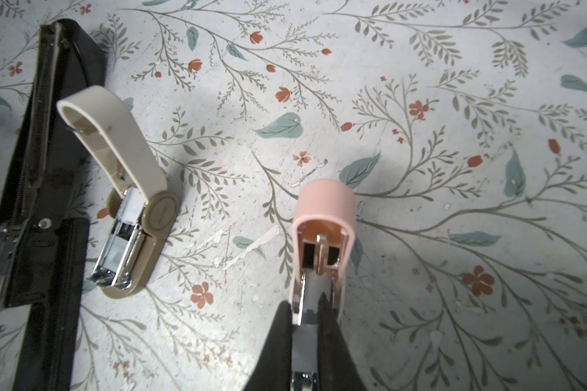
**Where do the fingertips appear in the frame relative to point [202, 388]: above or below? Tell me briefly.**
In the frame, the fingertips are above point [202, 388].

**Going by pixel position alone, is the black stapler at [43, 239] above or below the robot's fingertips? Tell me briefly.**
The black stapler at [43, 239] appears above the robot's fingertips in the frame.

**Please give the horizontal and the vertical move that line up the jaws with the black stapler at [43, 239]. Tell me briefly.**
Shift it 6.0 inches to the left and 0.1 inches up.

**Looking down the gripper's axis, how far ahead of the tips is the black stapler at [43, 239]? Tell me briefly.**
About 1.7 inches, forward only.

